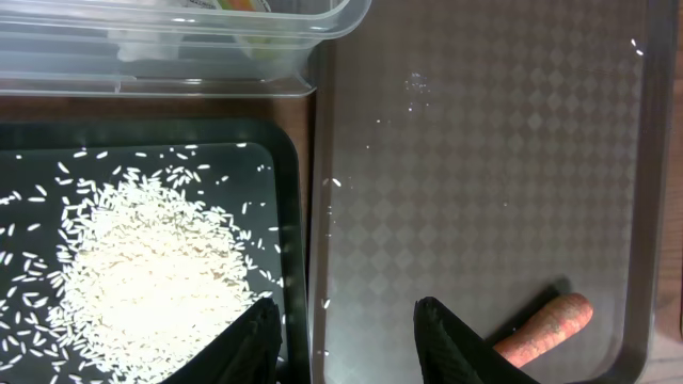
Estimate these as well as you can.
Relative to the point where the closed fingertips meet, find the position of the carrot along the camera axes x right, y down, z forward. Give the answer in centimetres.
(16.5, 6.1, 16.2)
